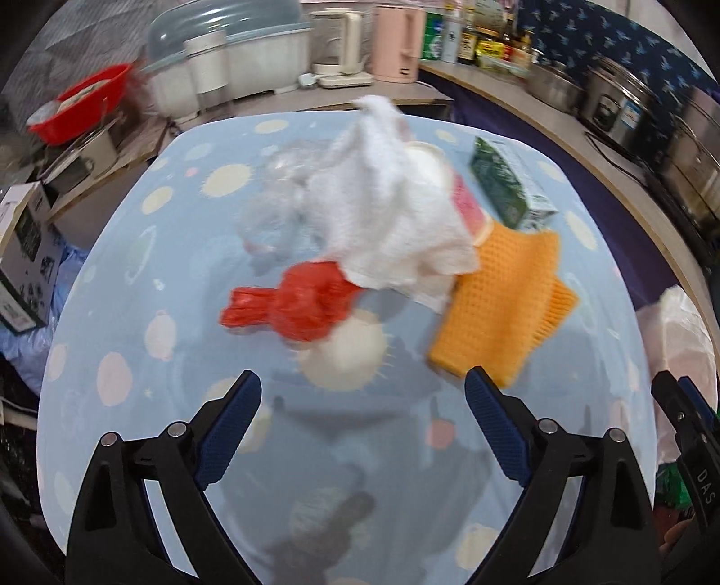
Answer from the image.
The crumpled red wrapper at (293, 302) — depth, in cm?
14.9
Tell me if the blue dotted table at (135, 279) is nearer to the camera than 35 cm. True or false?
True.
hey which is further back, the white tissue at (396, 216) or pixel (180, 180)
pixel (180, 180)
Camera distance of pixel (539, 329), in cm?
16.5
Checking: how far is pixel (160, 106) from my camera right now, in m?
0.384
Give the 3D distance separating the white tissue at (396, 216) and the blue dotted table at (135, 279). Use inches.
9.4
